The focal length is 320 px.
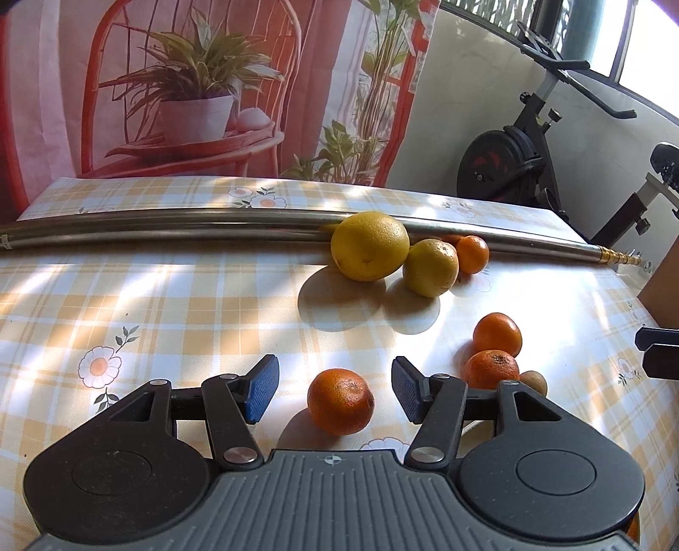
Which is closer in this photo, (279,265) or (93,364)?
(93,364)

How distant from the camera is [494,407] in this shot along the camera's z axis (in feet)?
0.281

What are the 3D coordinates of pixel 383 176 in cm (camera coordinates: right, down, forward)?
(16.9, -37.0, 100.9)

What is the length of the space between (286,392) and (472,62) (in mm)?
1512

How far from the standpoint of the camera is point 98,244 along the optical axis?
216mm

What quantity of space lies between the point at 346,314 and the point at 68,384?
0.191 m

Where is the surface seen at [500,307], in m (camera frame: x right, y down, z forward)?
(0.153, 0.018, 0.261)

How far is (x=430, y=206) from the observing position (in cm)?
39.1

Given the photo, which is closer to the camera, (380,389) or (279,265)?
(380,389)

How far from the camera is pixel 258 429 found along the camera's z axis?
5.82 inches

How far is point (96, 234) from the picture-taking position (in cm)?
20.8

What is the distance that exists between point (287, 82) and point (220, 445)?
2.117ft

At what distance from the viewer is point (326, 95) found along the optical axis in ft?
2.040

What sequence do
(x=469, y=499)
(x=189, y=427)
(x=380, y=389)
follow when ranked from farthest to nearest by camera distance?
(x=380, y=389) > (x=189, y=427) > (x=469, y=499)

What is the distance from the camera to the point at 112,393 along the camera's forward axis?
0.137m

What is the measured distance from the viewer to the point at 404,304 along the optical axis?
0.238 m

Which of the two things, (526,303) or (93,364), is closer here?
(93,364)

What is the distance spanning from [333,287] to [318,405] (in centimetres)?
11.4

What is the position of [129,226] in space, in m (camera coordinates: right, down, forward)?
(-0.165, -0.049, 0.216)

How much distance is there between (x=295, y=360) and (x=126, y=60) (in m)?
0.466

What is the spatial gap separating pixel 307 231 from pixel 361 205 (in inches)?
4.60

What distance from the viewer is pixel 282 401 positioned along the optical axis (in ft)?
0.534

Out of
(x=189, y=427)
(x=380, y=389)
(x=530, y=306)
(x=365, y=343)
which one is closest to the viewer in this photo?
(x=189, y=427)
